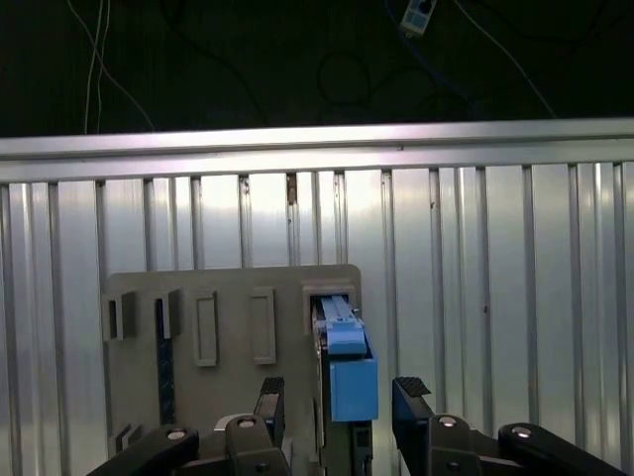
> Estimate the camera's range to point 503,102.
Roughly 113.9 centimetres.
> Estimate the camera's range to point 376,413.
Roughly 17.0 centimetres.
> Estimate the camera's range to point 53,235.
Roughly 32.6 centimetres.
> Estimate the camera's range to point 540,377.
Roughly 33.0 centimetres.
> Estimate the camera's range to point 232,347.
Roughly 31.8 centimetres.
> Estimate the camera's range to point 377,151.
Roughly 32.9 centimetres.
